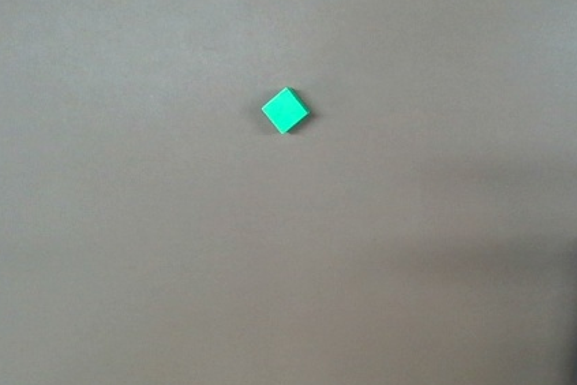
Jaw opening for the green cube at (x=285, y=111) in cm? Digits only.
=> 3.8
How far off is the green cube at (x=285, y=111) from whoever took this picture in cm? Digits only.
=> 55.9
